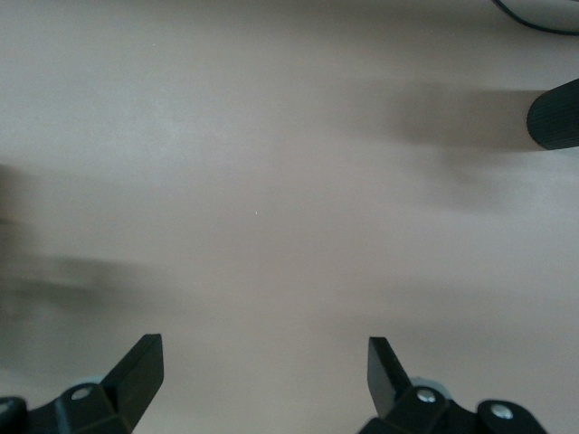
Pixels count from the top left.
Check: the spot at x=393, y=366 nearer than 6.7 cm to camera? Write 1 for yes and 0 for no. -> 0
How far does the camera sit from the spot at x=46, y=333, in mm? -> 615
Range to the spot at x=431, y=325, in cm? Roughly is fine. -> 60
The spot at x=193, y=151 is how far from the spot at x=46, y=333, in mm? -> 417
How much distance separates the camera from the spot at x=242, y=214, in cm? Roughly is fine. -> 59
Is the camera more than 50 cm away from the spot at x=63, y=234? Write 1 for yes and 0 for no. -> 1
